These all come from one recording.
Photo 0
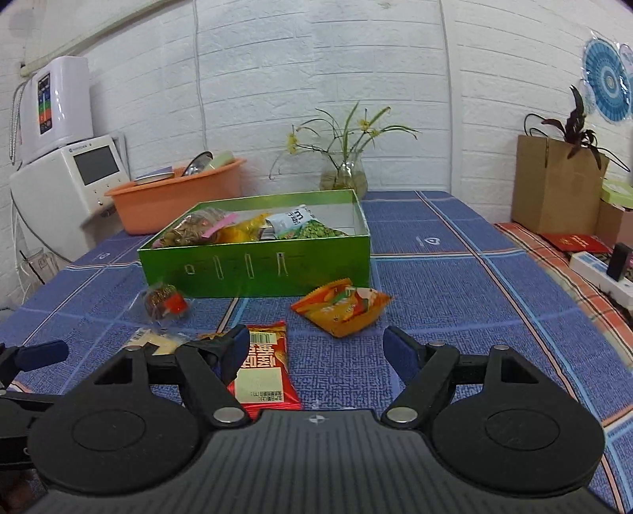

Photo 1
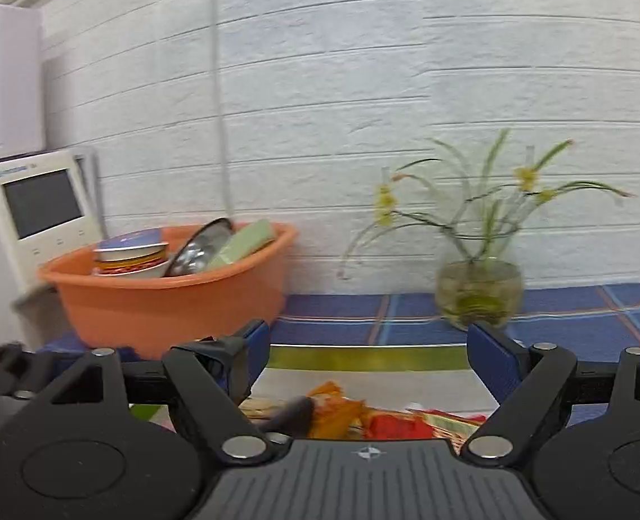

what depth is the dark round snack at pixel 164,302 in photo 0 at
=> 28.5 cm
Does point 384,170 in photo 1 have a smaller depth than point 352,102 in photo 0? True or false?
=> true
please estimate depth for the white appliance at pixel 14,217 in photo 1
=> 54.1 cm
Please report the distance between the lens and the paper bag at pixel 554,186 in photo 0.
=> 54.2 cm
